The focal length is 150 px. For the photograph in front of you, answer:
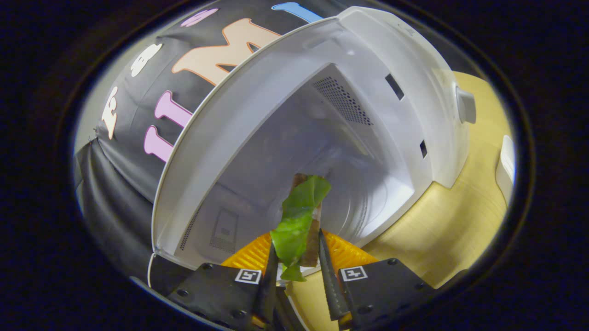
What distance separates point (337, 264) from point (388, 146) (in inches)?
4.94

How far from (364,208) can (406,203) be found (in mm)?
62

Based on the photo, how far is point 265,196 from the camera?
0.40 m

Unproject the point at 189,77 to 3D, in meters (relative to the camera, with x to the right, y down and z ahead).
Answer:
(-0.358, -0.358, 0.302)

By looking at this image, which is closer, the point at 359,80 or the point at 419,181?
the point at 359,80

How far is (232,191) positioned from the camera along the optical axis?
0.36 metres

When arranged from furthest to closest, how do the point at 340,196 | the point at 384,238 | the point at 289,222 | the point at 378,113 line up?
the point at 340,196
the point at 384,238
the point at 289,222
the point at 378,113

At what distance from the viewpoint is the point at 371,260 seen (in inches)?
2.73

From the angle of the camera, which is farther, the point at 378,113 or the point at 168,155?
the point at 168,155

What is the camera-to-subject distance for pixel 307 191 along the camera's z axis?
12.2 centimetres

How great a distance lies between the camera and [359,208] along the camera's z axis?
0.19 metres

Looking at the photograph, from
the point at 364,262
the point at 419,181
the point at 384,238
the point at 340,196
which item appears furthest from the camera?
the point at 340,196

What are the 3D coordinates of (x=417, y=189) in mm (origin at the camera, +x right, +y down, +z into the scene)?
(156, 28, 139)

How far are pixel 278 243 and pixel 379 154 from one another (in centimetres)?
15.8

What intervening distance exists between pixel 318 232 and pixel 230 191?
0.992 ft

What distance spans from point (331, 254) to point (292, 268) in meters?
0.03

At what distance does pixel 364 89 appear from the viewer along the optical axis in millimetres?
78

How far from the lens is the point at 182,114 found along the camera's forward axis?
0.36 m

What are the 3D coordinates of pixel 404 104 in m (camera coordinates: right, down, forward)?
(0.086, -0.058, 0.081)

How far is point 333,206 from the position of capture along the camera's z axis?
226mm

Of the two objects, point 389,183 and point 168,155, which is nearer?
point 389,183

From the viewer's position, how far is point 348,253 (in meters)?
0.08
